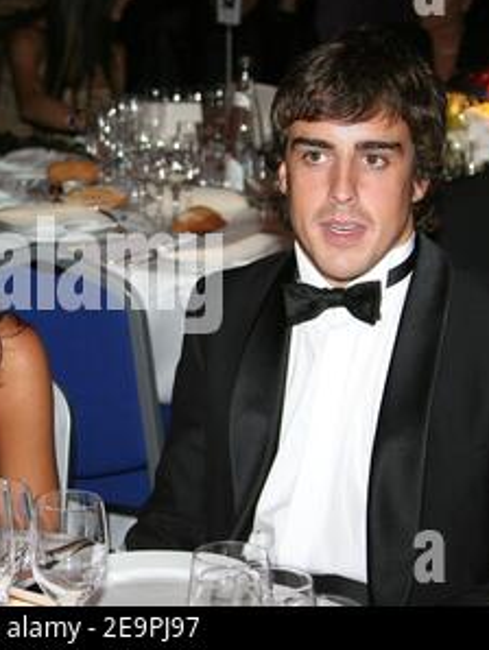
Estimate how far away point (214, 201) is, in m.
4.711
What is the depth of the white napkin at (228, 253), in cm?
414.5
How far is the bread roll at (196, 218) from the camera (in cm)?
438.3
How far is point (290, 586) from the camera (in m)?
1.642
